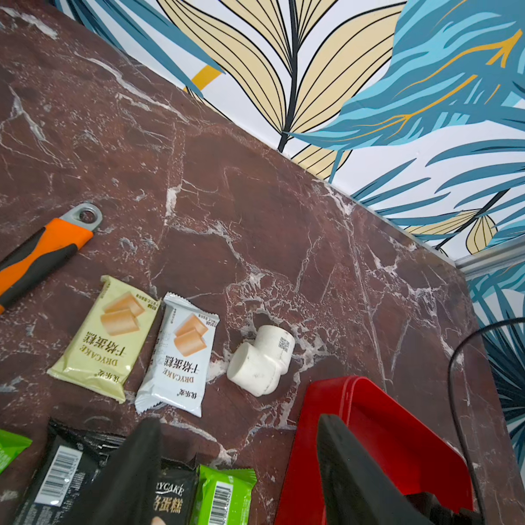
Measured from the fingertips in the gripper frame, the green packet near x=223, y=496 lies 11 mm to the left, 158 mm down and 59 mm forward.
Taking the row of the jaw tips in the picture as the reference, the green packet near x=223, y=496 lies below it.
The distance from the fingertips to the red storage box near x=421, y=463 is 378 mm.
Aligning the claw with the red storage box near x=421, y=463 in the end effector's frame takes 218 mm to the right and 272 mm down.
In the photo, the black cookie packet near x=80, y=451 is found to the left of the gripper.
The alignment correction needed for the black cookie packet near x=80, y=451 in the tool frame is 100 mm to the left and 97 mm down.
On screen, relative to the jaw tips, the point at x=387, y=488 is lower.
